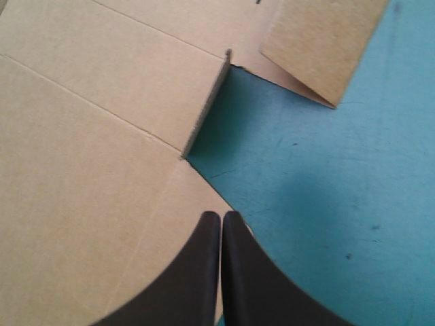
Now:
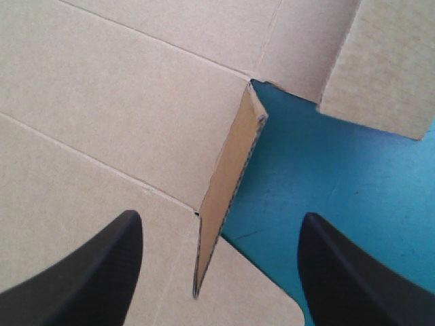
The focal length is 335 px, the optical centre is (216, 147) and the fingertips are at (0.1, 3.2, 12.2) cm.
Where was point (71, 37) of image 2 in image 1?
[112, 31]
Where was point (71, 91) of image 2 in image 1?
[104, 66]
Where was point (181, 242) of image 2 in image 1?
[169, 177]
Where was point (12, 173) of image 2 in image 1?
[46, 123]
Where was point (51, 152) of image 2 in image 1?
[81, 108]
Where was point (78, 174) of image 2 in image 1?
[99, 125]
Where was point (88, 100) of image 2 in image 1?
[116, 72]
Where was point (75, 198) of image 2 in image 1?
[92, 143]
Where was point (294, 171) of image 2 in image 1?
[254, 128]
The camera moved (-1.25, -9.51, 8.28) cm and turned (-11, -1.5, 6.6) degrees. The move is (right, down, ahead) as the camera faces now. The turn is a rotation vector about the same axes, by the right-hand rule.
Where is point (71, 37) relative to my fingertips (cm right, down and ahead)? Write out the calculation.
Same point in image 1: (112, 31)
Lens distortion: small
Without the rotation = (112, 31) rotated by (11, 1.5, -6.6) degrees = (95, -32)
Shift in y = -32 - 37 = -69 px
Pixels from centre = -32 - 147 = -179 px
Depth = (focal length * move down - pixels from centre * move ahead) / shift = (335 * (-9.51) - (-179) * 8.28) / (-69) = (-3185.85 - (-1482.12)) / (-69) = -1703.73 / (-69) = 24.7 cm
Right of the camera ≈ -10.6 cm
Down from the camera ≈ -8.0 cm
Offset = (right, down, depth) - fingertips = (-10.6, -8.0, 24.7) - (0.1, 3.2, 12.2) = (-10.7, -11.2, 12.5) cm
Is that point where the fingertips would close? no
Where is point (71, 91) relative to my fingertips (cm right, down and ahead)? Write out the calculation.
Same point in image 1: (104, 66)
Lens distortion: small
Without the rotation = (104, 66) rotated by (11, 1.5, -6.6) degrees = (94, 9)
Shift in y = 9 - 91 = -82 px
Pixels from centre = 9 - 147 = -138 px
Depth = (focal length * move down - pixels from centre * move ahead) / shift = (335 * (-9.51) - (-138) * 8.28) / (-82) = (-3185.85 - (-1142.64)) / (-82) = -2043.21 / (-82) = 24.9 cm
Right of the camera = (x - centre x) * depth / focal length = (71 - 216) * 24.9 / 335 = -10.8 cm
Down from the camera = (y - centre y) * depth / focal length = (91 - 147) * 24.9 / 335 = -4.2 cm
Offset = (right, down, depth) - fingertips = (-10.8, -4.2, 24.9) - (0.1, 3.2, 12.2) = (-10.9, -7.4, 12.7) cm
Is that point where the fingertips would close? no
